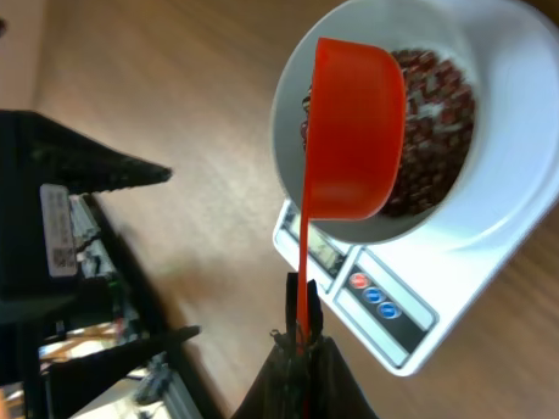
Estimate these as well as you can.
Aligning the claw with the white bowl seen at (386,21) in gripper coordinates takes 37 mm right and 75 mm up.
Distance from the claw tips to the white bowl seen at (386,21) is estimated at 171 mm.
